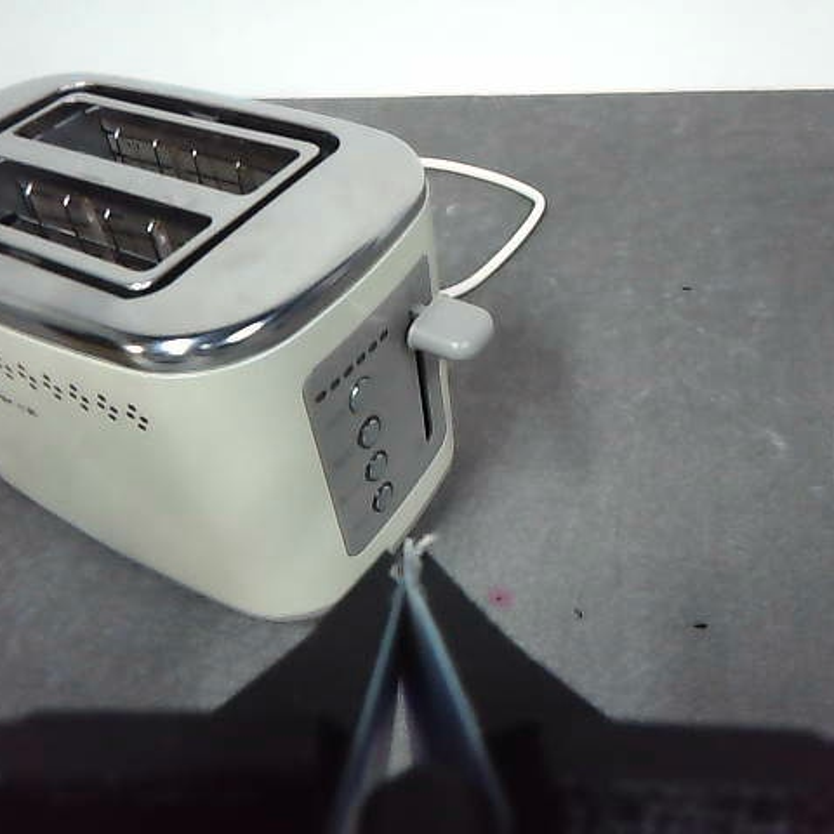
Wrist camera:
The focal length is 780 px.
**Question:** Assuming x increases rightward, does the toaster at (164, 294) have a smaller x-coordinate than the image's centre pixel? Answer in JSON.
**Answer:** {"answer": "yes"}

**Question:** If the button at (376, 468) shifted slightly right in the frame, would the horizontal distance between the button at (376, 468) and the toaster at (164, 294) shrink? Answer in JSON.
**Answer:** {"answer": "no"}

